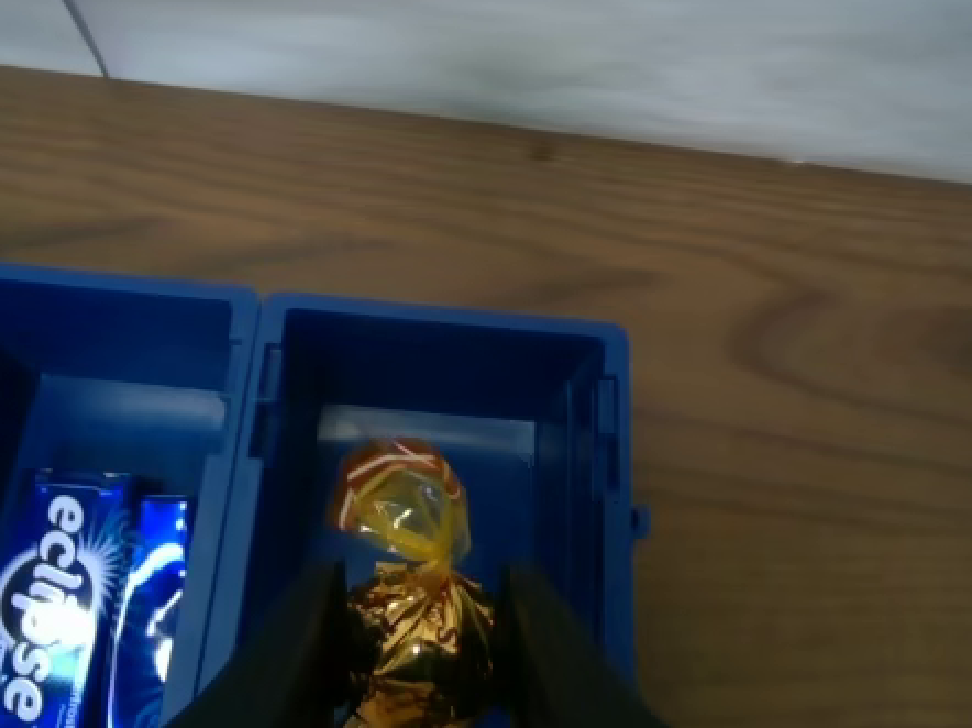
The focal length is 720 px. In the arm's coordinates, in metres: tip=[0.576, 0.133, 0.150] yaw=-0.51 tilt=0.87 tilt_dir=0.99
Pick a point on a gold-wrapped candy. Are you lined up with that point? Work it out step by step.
Gold-wrapped candy: at (423, 610)
Where the gripper would land if lowered straight down: (438, 564)
Gap right in the image ≈ -0.002 m
Gap up in the image ≈ -0.006 m
Image right, in the arm's axes = (cos(yaw), sin(yaw)) = (cos(-0.51), sin(-0.51)) = (0.873, -0.488)
Image up, in the arm's axes = (-sin(yaw), cos(yaw)) = (0.488, 0.873)
Move = gap right * image right + gap up * image up = -0.002 * (0.873, -0.488) + (-0.006) * (0.488, 0.873) = (-0.005, -0.004) m
Target = tip + move = (0.576, 0.133) + (-0.005, -0.004) = (0.571, 0.129) m
Distance to move = sqrt((-0.005)^2 + (-0.004)^2) = 0.006 m
Lined up (within 0.02 m)? 0.006 < 0.02, so yes
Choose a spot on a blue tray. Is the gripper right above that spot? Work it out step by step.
Blue tray: at (495, 383)
Where the gripper would land if lowered straight down: (438, 564)
Gap right in the image ≈ 0.027 m
Gap up in the image ≈ 0.067 m
Image right, in the arm's axes = (cos(yaw), sin(yaw)) = (cos(-0.51), sin(-0.51)) = (0.873, -0.488)
Image up, in the arm's axes = (-sin(yaw), cos(yaw)) = (0.488, 0.873)
Move = gap right * image right + gap up * image up = 0.027 * (0.873, -0.488) + 0.067 * (0.488, 0.873) = (0.056, 0.045) m
Target = tip + move = (0.576, 0.133) + (0.056, 0.045) = (0.632, 0.178) m
Distance to move = sqrt(0.056^2 + 0.045^2) = 0.072 m
Lined up (within 0.02 m)? 0.072 >= 0.02, so no
